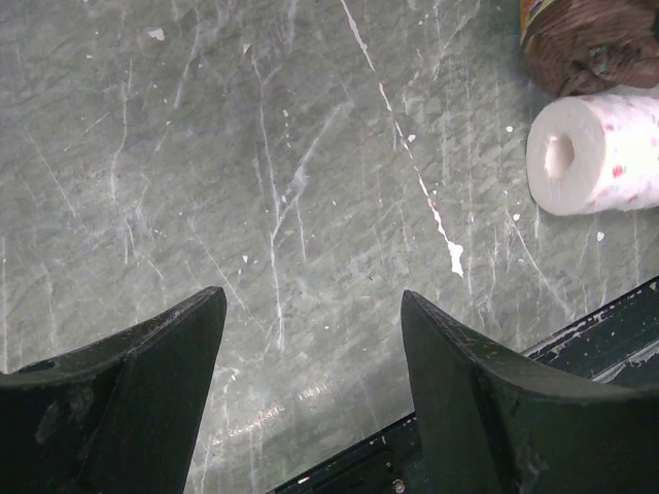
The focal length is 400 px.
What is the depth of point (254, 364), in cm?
38.0
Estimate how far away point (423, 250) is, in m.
0.411
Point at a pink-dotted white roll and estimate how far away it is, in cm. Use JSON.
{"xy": [593, 144], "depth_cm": 34.6}
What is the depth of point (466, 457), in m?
0.068
